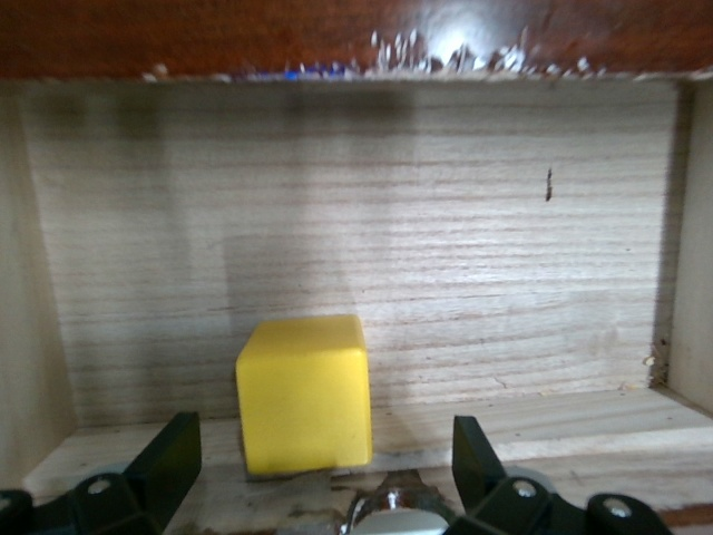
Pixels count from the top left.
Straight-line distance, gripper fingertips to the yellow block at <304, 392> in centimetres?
about 1.8 centimetres

